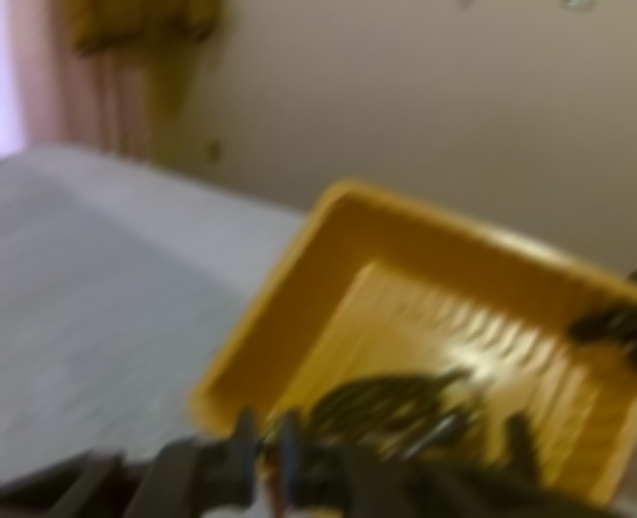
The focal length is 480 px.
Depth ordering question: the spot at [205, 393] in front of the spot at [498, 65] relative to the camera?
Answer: yes
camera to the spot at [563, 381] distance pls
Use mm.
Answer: 287 millimeters
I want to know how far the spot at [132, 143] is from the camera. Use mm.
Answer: 1819 millimeters
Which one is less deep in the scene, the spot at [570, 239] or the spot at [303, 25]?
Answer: the spot at [570, 239]
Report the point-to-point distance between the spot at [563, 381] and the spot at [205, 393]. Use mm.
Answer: 248 millimeters
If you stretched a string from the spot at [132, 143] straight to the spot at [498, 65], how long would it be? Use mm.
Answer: 1424 millimeters
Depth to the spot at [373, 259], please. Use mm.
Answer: 386 millimeters
